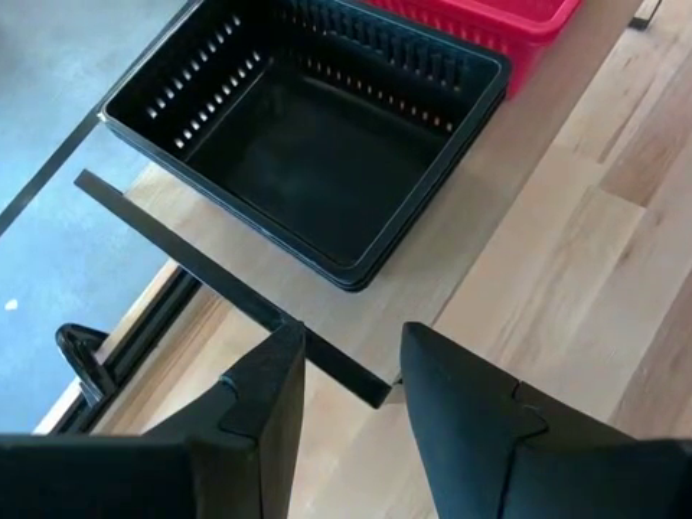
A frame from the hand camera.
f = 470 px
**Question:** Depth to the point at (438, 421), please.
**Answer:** approximately 0.083 m

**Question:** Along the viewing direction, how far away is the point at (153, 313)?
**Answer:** approximately 0.395 m

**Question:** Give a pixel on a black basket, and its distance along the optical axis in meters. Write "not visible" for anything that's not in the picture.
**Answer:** (309, 137), 0.263 m

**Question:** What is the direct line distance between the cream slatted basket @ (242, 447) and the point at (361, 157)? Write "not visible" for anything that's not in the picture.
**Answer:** not visible

